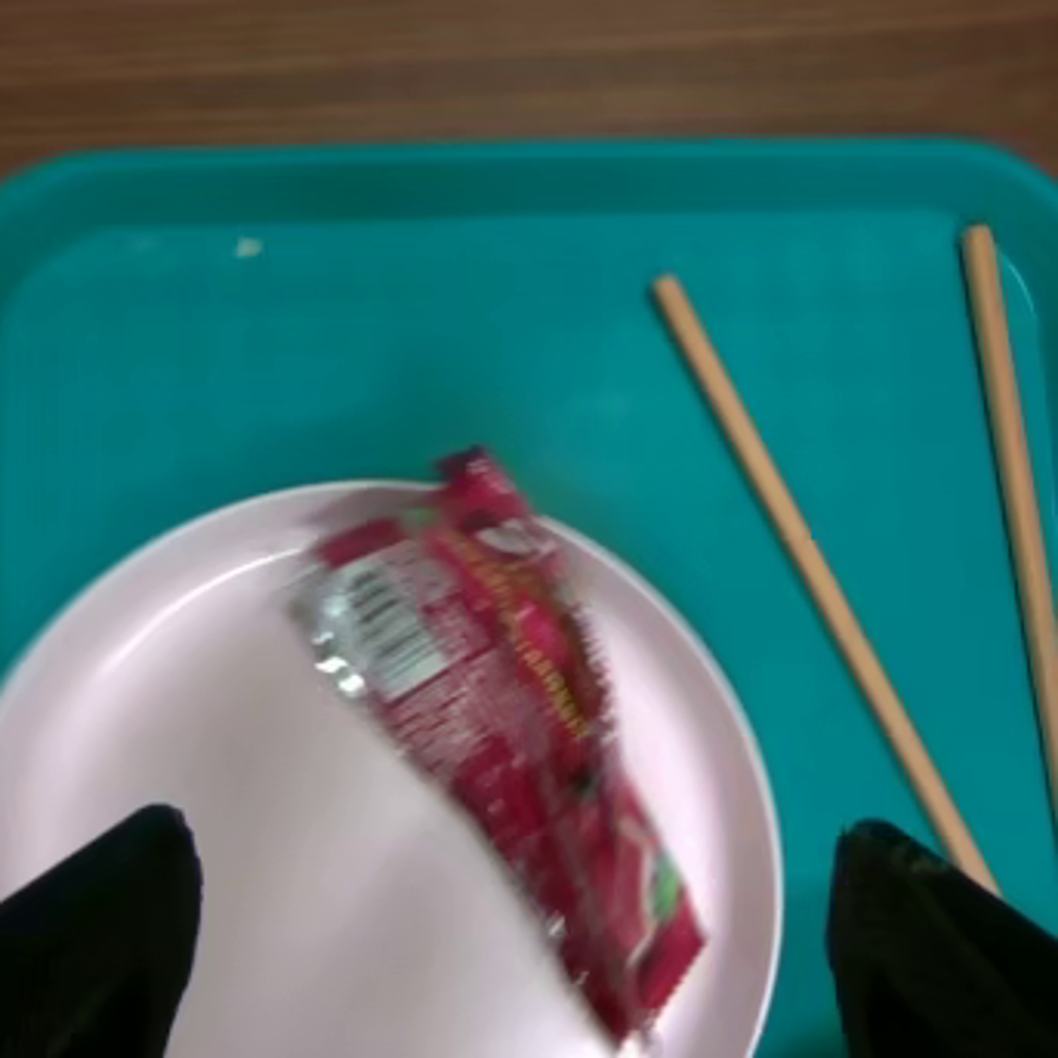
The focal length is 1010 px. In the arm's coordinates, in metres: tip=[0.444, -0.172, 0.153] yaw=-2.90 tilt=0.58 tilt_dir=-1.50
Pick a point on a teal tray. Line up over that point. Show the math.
Teal tray: pixel (223, 328)
Spot straight below the gripper: (447, 718)
Gap right in the picture ≈ -0.056 m
Gap up in the picture ≈ 0.093 m
Picture right, in the arm's axes = (cos(yaw), sin(yaw)) = (cos(-2.90), sin(-2.90)) = (-0.971, -0.239)
Picture up, in the arm's axes = (-sin(yaw), cos(yaw)) = (0.239, -0.971)
Move = gap right · picture right + gap up · picture up = -0.056 · (-0.971, -0.239) + 0.093 · (0.239, -0.971) = (0.077, -0.077) m
New position = tip + move = (0.444, -0.172) + (0.077, -0.077) = (0.521, -0.249) m
Length of the move = √(0.077² + (-0.077)²) = 0.109 m
Lined up before moving (within 0.02 m)? 0.109 ≥ 0.02, so no
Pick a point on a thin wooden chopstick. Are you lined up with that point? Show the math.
Thin wooden chopstick: pixel (677, 306)
Spot straight below the gripper: (447, 718)
Gap right in the picture ≈ 0.056 m
Gap up in the picture ≈ 0.102 m
Picture right, in the arm's axes = (cos(yaw), sin(yaw)) = (cos(-2.90), sin(-2.90)) = (-0.971, -0.239)
Picture up, in the arm's axes = (-sin(yaw), cos(yaw)) = (0.239, -0.971)
Move = gap right · picture right + gap up · picture up = 0.056 · (-0.971, -0.239) + 0.102 · (0.239, -0.971) = (-0.030, -0.112) m
New position = tip + move = (0.444, -0.172) + (-0.030, -0.112) = (0.414, -0.284) m
Length of the move = √((-0.030)² + (-0.112)²) = 0.116 m
Lined up (within 0.02 m)? 0.116 ≥ 0.02, so no
